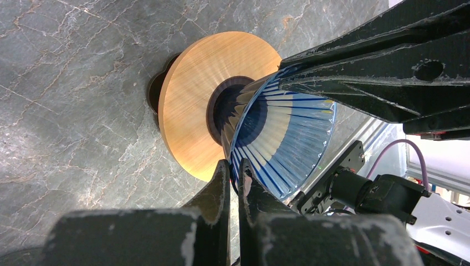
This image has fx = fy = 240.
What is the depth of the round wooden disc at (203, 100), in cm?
17.3
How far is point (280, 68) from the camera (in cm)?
14.5
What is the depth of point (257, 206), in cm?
7.8
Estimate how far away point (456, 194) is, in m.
0.630
